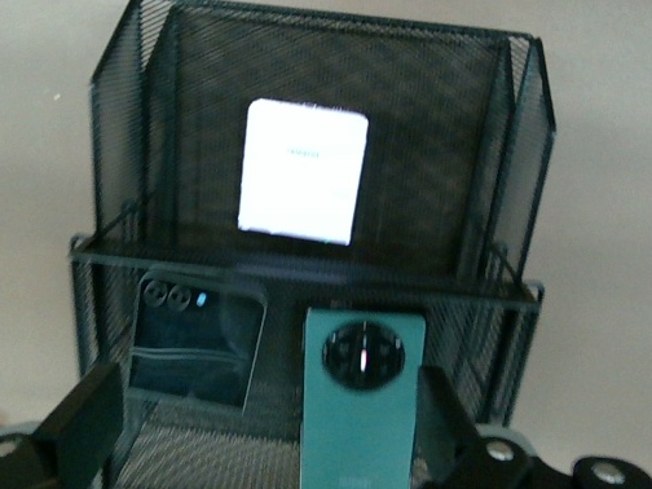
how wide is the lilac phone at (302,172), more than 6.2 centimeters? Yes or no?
Yes
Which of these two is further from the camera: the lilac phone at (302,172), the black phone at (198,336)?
The lilac phone
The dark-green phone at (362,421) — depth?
29.8 centimeters
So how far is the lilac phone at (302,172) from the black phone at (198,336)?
15.7 centimeters
